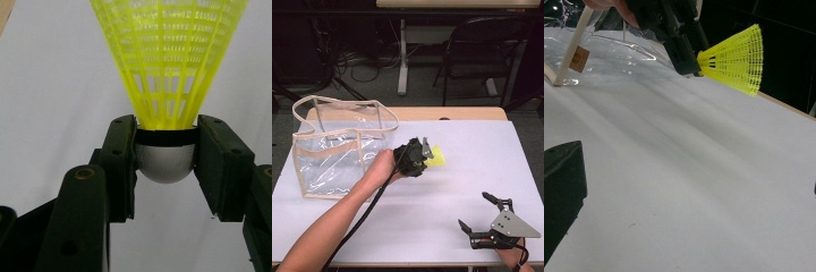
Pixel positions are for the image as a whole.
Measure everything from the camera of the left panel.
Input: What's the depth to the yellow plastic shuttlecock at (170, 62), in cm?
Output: It's roughly 7.3 centimetres from the lens.
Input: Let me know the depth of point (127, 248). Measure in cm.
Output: 18.3 centimetres or so.
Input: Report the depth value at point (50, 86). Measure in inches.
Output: The camera is 9.5 inches from point (50, 86).
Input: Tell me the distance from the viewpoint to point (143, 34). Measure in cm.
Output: It's 6.9 centimetres away.
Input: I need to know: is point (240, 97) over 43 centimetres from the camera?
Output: no
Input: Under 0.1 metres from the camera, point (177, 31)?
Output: yes
